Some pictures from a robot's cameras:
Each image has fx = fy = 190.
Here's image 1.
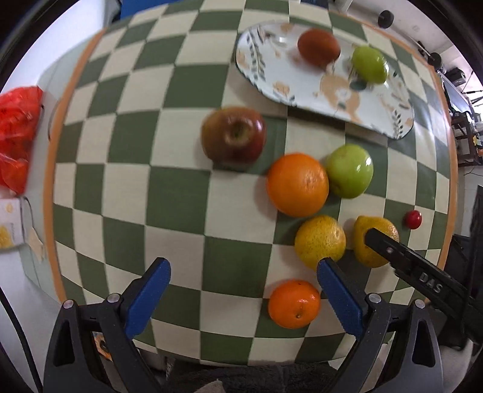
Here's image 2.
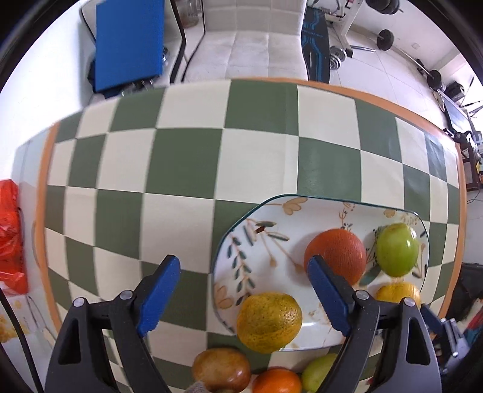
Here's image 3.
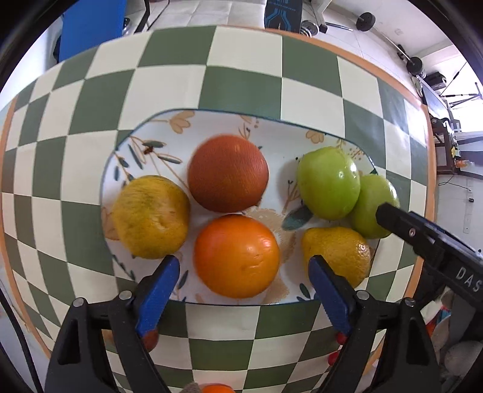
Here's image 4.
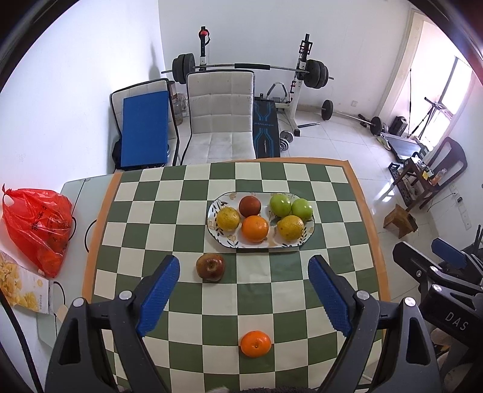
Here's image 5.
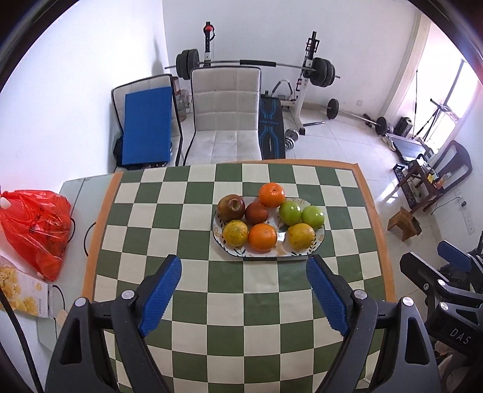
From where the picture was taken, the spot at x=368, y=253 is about 43.2 centimetres away.
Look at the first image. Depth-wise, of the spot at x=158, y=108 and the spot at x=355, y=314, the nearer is the spot at x=355, y=314.
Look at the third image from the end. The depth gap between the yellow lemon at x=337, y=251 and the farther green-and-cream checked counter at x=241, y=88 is 3.1 centimetres.
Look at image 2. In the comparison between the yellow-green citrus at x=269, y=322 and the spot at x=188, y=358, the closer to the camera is the yellow-green citrus at x=269, y=322.
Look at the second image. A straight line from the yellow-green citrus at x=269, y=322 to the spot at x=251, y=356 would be 11.8 centimetres long.
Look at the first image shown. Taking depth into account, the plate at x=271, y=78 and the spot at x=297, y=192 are 14.8 centimetres apart.
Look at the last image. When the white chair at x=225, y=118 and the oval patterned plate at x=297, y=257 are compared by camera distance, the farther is the white chair.
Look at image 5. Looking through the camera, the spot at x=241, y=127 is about 110.2 centimetres away.
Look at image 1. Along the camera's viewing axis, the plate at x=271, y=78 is 18.9 centimetres out.
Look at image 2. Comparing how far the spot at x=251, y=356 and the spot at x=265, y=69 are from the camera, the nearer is the spot at x=251, y=356.
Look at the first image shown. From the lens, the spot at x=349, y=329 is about 6.1 centimetres away.
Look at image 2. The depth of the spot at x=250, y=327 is 11.7 centimetres.
